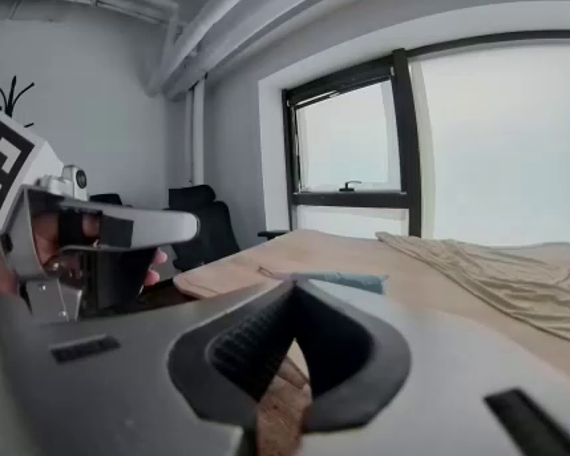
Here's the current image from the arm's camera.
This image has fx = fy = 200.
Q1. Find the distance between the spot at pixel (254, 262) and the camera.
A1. 32.8 in

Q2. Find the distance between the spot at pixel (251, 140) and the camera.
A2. 54.2 in

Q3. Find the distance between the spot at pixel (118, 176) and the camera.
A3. 59.4 in

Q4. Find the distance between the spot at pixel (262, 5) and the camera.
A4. 25.2 in

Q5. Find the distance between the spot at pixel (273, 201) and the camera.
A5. 58.1 in

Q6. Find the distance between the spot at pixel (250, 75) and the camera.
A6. 49.2 in

